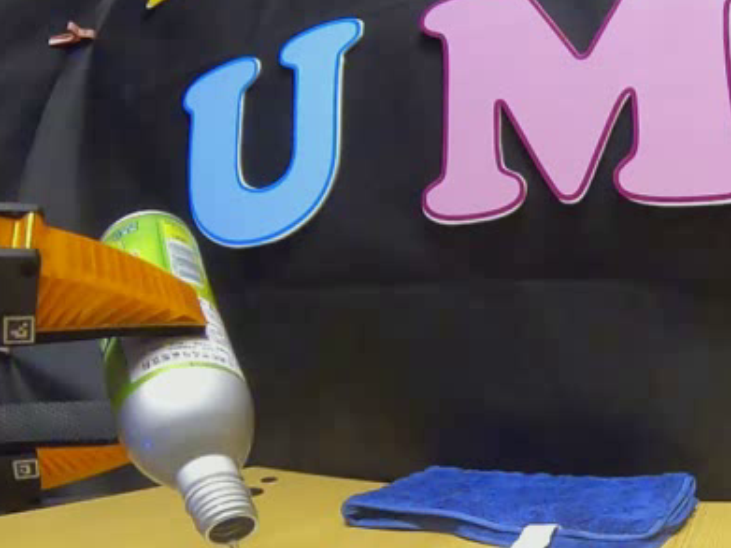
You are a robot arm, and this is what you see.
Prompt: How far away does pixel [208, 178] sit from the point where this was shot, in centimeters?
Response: 101.5 cm

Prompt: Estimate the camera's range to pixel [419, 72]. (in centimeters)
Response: 77.4 cm

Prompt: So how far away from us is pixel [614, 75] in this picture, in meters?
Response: 0.602 m

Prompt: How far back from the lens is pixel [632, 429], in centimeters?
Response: 59.9 cm

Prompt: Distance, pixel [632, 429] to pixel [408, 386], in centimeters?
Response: 30.2 cm

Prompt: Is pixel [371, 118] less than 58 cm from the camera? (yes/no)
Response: no

